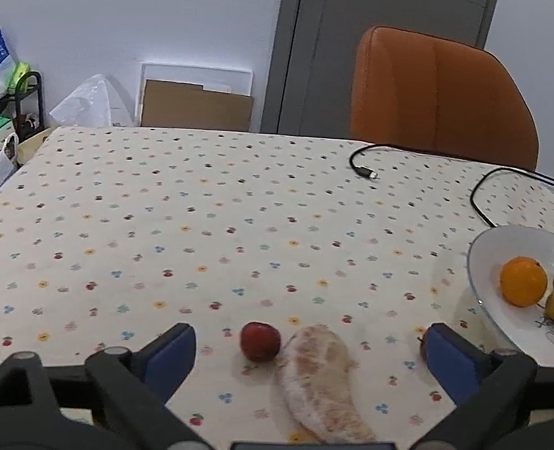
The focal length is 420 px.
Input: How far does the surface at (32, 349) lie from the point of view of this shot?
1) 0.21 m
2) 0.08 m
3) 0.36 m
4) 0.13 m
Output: 1)
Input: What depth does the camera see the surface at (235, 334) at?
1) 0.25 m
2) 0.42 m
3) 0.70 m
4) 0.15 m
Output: 1)
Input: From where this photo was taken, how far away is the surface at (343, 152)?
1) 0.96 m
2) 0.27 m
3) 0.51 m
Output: 3)
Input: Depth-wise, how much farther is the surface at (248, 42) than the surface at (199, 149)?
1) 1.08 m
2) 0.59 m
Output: 1)
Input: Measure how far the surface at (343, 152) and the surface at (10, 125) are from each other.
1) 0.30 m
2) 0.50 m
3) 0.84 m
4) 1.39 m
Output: 4)
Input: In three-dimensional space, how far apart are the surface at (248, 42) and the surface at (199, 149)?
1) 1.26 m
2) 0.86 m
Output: 1)
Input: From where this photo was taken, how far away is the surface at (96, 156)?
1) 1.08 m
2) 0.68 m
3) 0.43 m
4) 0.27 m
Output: 3)
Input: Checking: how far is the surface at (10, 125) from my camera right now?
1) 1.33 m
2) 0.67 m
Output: 1)
